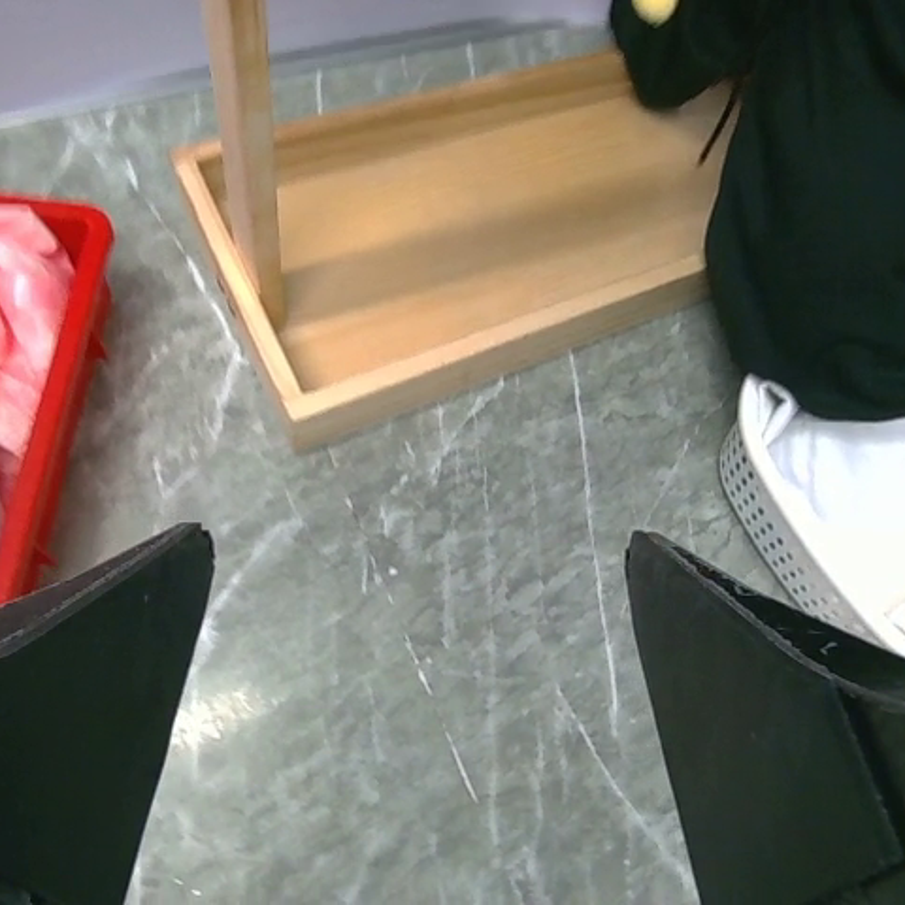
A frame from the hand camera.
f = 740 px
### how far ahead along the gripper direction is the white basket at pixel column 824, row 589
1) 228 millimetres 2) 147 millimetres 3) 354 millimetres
2

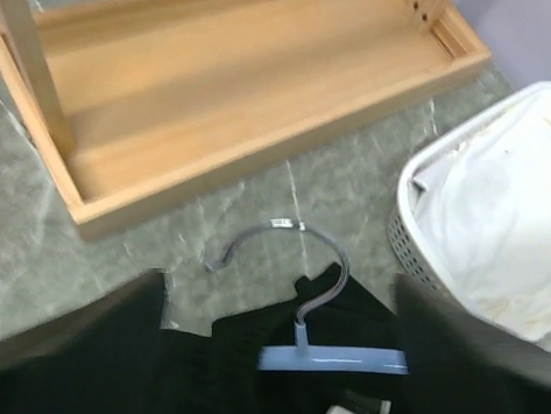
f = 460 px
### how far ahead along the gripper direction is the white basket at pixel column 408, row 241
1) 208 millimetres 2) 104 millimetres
1

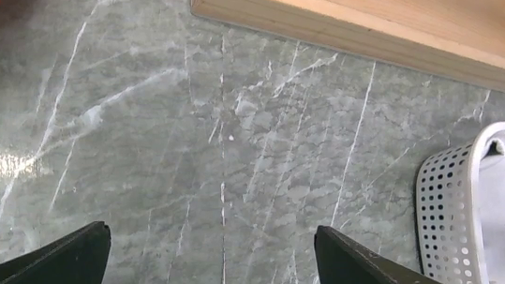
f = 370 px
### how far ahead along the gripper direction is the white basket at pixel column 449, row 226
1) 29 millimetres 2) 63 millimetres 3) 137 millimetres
3

